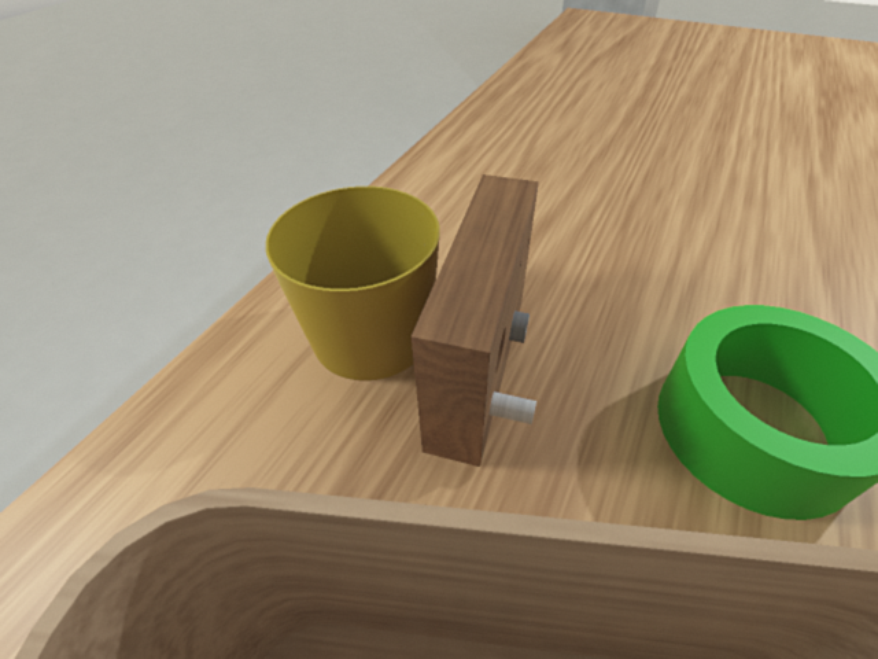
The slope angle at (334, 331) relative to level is 84 degrees.
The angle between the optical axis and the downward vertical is 43 degrees.
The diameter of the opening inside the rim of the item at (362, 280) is 9.4cm.
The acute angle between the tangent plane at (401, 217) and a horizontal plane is 85 degrees.
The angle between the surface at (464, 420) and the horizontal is 90 degrees.
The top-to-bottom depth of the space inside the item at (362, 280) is 7.7cm.
